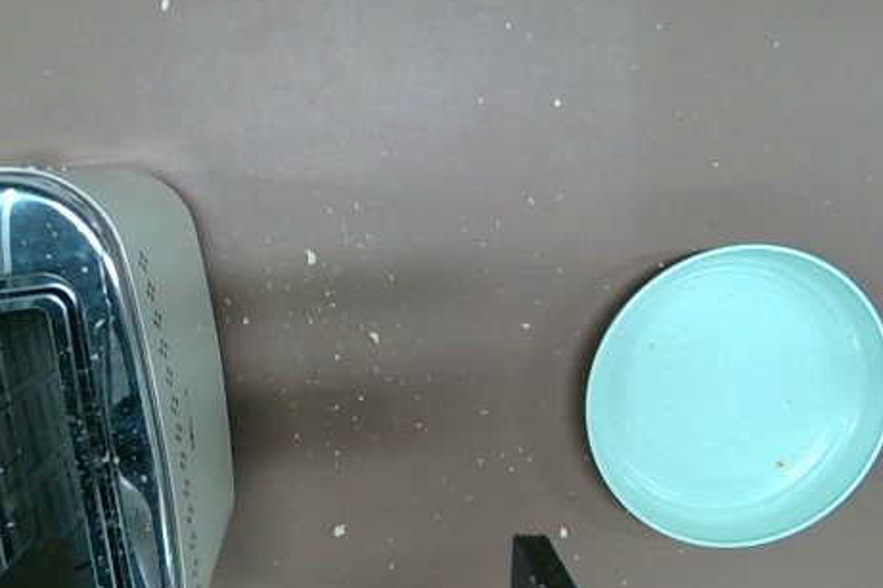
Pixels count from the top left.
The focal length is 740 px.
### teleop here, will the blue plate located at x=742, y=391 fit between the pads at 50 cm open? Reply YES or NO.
YES

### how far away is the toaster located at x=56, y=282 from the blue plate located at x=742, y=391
approximately 43.0 cm

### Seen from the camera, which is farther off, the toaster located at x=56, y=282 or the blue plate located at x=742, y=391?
the blue plate

